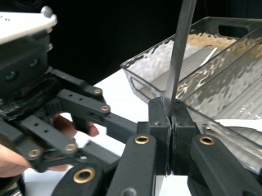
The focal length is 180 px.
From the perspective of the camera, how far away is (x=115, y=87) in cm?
47.2

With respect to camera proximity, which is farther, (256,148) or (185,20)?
(256,148)

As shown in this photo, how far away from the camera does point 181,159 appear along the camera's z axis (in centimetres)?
7.8

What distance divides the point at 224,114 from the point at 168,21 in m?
0.963

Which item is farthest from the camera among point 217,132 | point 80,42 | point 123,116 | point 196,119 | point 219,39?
point 80,42

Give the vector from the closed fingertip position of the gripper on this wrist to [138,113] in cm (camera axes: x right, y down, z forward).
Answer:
(-0.4, 2.6, 25.0)

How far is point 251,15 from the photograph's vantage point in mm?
1108

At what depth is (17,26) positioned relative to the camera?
5.38 inches

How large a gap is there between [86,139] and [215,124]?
0.255m

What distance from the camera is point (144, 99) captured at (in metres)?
0.362

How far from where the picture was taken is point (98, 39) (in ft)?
2.797

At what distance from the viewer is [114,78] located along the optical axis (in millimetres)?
513

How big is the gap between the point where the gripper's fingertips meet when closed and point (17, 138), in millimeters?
104

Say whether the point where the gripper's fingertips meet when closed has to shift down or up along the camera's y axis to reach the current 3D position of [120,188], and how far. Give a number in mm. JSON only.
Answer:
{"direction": "down", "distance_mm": 18}

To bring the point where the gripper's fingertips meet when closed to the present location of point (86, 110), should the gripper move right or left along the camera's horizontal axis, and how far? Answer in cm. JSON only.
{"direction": "left", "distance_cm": 5.8}

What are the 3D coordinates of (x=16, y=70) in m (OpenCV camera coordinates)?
(-0.089, -0.021, 0.146)

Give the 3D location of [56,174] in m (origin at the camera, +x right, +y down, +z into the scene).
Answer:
(-0.128, 0.133, 0.319)

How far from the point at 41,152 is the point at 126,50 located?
34.97 inches

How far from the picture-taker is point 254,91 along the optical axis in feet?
0.957

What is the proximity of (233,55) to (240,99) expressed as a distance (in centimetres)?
8.0

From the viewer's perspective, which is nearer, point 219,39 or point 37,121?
point 37,121

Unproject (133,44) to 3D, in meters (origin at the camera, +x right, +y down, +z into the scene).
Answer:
(0.017, -0.295, 0.981)

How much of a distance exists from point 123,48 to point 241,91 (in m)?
0.734

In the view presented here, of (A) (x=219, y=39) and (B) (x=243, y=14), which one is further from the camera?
(B) (x=243, y=14)

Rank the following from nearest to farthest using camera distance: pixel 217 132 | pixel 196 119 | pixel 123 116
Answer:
pixel 217 132 < pixel 196 119 < pixel 123 116

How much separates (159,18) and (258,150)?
102.7 cm

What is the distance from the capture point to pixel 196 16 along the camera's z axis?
4.359ft
